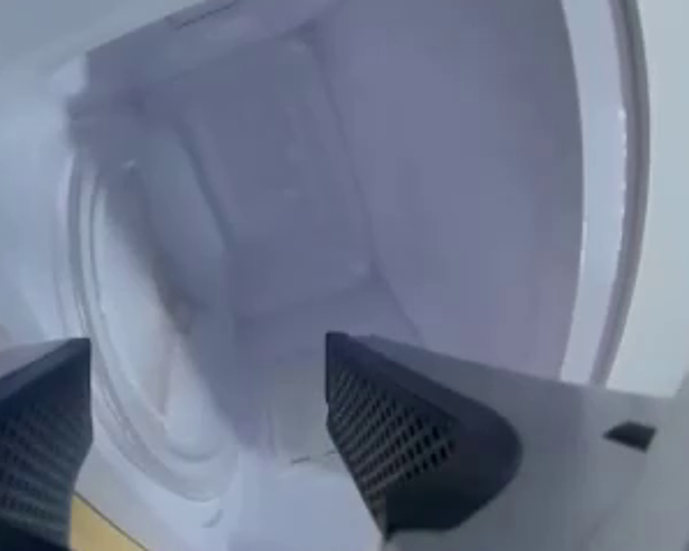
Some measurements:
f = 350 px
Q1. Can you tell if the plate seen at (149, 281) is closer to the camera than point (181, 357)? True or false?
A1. true

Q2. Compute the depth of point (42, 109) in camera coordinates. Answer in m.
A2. ~0.096 m

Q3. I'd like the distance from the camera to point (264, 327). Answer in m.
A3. ~0.373 m

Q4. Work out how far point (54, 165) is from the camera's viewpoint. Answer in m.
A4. ~0.109 m

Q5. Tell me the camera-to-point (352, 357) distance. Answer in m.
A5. ~0.097 m

